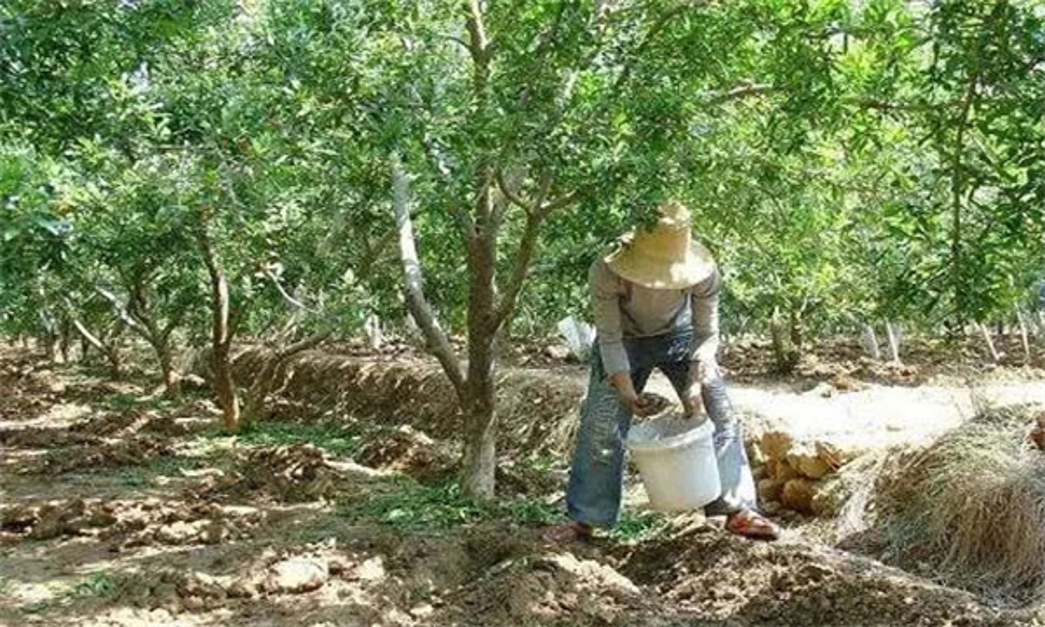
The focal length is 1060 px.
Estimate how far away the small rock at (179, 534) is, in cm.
537.7
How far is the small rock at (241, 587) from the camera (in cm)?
409.4
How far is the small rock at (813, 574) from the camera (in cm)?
406.6
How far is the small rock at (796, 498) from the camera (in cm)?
564.3
